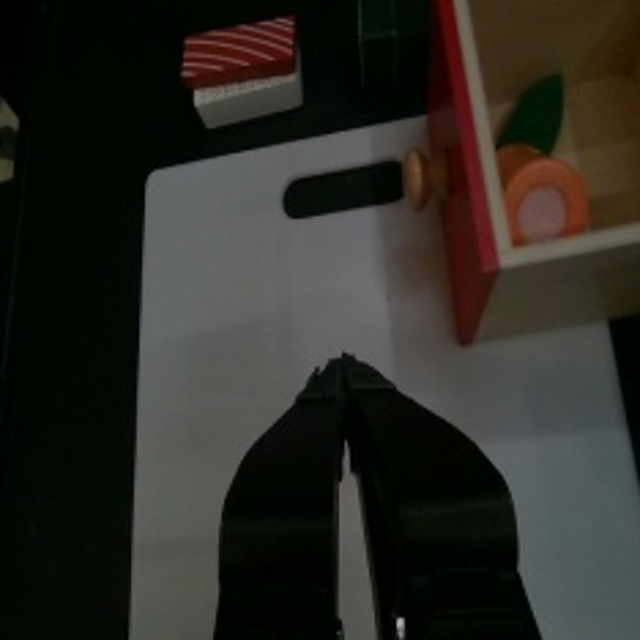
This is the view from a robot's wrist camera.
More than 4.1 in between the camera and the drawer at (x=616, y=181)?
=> Yes
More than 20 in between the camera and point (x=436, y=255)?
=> No
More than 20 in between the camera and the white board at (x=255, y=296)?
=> No
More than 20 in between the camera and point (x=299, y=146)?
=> No
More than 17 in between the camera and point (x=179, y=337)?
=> No
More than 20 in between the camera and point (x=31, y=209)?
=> No
